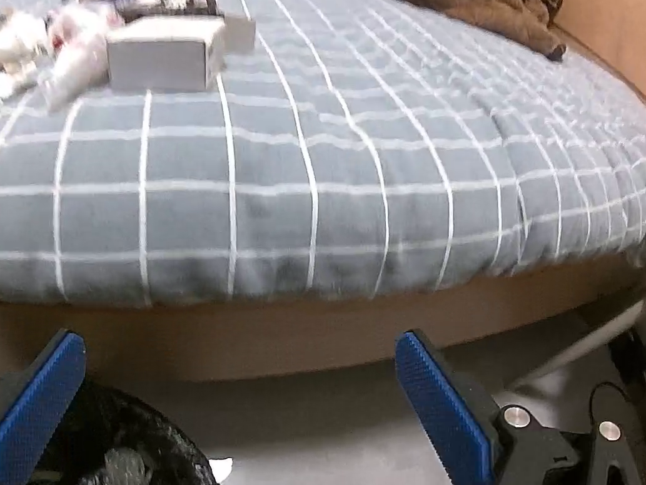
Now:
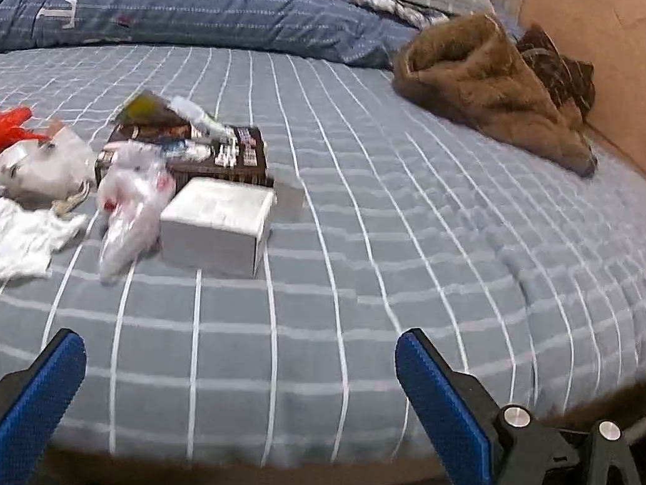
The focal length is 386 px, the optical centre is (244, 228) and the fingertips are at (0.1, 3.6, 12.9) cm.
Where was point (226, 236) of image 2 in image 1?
[174, 47]
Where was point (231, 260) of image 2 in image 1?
[181, 72]
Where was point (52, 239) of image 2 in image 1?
[3, 89]
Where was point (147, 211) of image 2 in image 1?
[95, 40]
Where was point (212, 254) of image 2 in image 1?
[162, 70]
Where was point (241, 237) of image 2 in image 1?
[190, 45]
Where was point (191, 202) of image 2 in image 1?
[140, 28]
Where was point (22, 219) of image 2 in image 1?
out of view
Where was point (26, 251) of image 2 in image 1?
out of view
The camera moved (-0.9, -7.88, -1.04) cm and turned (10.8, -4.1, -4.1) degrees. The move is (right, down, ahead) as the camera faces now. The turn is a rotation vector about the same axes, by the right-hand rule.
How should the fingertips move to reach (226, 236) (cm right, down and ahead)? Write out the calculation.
In image 1: (174, 47)
Lens distortion: too large to triangulate
Depth by eye ≈ 25.7 cm
Right of the camera = (x - centre x) × depth / focal length = (226 - 244) × 25.7 / 386 = -1.2 cm
Down from the camera = (y - centre y) × depth / focal length = (236 - 228) × 25.7 / 386 = 0.5 cm
Offset = (right, down, depth) - fingertips = (-1.2, 0.5, 25.7) - (0.1, 3.6, 12.9) = (-1.3, -3.1, 12.8) cm
Is that point where the fingertips would close? no
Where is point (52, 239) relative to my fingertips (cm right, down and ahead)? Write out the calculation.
In image 1: (3, 89)
Lens distortion: too large to triangulate
Depth by eye ≈ 27.7 cm
Right of the camera ≈ -15.0 cm
Down from the camera ≈ 0.9 cm
Offset = (right, down, depth) - fingertips = (-15.0, 0.9, 27.7) - (0.1, 3.6, 12.9) = (-15.1, -2.7, 14.8) cm
Is that point where the fingertips would close? no
